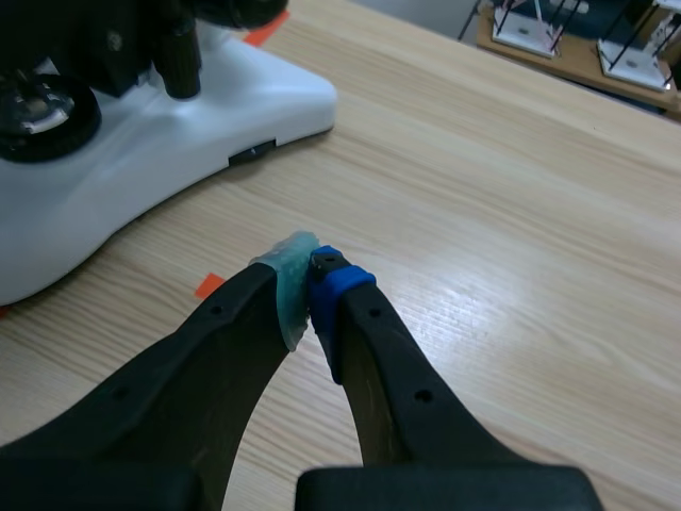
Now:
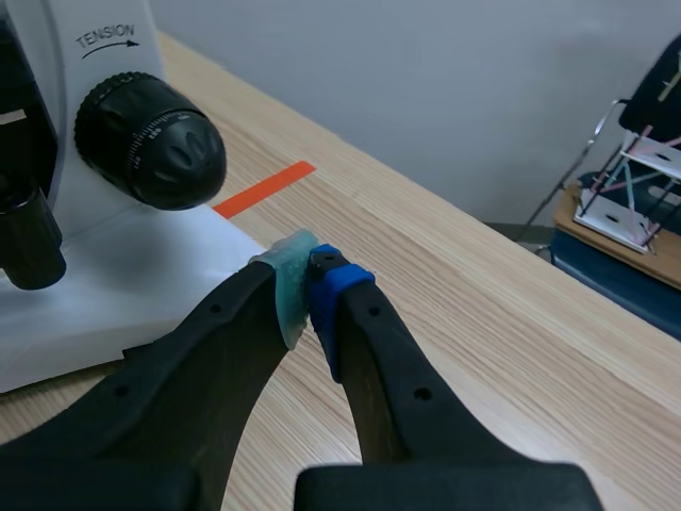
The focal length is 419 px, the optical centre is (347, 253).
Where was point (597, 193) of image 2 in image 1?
[508, 10]
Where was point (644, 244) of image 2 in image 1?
[551, 49]
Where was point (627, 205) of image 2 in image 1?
[535, 15]
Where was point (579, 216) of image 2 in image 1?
[496, 35]
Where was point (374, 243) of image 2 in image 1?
[362, 63]
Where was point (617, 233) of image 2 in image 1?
[529, 44]
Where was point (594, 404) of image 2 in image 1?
[543, 139]
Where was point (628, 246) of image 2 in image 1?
[538, 54]
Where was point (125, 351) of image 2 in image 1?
[229, 159]
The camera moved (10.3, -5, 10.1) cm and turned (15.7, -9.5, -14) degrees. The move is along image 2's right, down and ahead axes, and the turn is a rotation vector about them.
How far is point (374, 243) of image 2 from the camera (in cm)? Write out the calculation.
In image 1: (362, 63)
Lens distortion: small
Without the rotation = (362, 63) rotated by (-15.7, 9.5, 14) degrees = (459, 202)
Parallax in x = 459 - 374 = 85 px
Pixels from centre = 459 - 347 = 112 px
Depth = (focal length × move right - pixels from centre × move ahead) / parallax = (419 × 10.3 - 112 × 10.1) / 85 = (4315.7 - 1131.2) / 85 = 3184.5 / 85 = 37.5 cm
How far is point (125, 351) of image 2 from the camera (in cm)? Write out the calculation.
In image 1: (229, 159)
Lens distortion: small
Without the rotation = (229, 159) rotated by (-15.7, 9.5, 14) degrees = (314, 260)
Parallax in x = 314 - 125 = 189 px
Pixels from centre = 314 - 347 = -33 px
Depth = (focal length × move right - pixels from centre × move ahead) / parallax = (419 × 10.3 - (-33) × 10.1) / 189 = (4315.7 - (-333.3)) / 189 = 4649 / 189 = 24.6 cm
